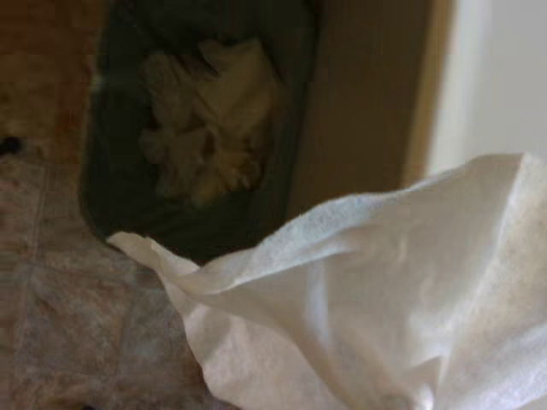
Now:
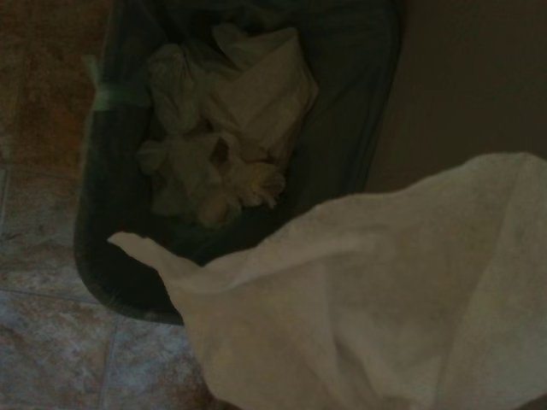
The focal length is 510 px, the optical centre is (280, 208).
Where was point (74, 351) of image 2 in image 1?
[98, 324]
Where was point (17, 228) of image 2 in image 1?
[53, 216]
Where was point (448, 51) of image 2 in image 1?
[335, 36]
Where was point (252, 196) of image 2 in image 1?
[232, 178]
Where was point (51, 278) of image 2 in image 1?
[79, 258]
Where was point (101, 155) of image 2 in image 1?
[96, 129]
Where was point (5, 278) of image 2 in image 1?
[42, 258]
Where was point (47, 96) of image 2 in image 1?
[79, 109]
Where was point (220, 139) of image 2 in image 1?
[208, 134]
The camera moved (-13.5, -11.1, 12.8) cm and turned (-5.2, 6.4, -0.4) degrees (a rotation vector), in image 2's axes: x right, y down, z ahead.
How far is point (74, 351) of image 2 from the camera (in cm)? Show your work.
Same point in image 1: (98, 324)
Lens distortion: small
Corrected for the turn = (98, 324) rotated by (5.2, -6.4, 0.4) degrees = (34, 279)
Disparity in y = 279 - 351 = -72 px
Pixels from centre = 279 - 208 = 71 px
Depth = (focal length * move down - pixels from centre * move ahead) / disparity = (510 * (-11.1) - 71 * 12.8) / (-72) = (-5661 - 908.8) / (-72) = -6569.8 / (-72) = 91.2 cm
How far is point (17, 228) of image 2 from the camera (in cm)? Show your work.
Same point in image 1: (53, 216)
Lens distortion: small
Corrected for the turn = (53, 216) rotated by (5.2, -6.4, 0.4) degrees = (-20, 167)
Disparity in y = 167 - 228 = -61 px
Pixels from centre = 167 - 208 = -41 px
Depth = (focal length * move down - pixels from centre * move ahead) / disparity = (510 * (-11.1) - (-41) * 12.8) / (-61) = (-5661 - (-524.8)) / (-61) = -5136.2 / (-61) = 84.2 cm
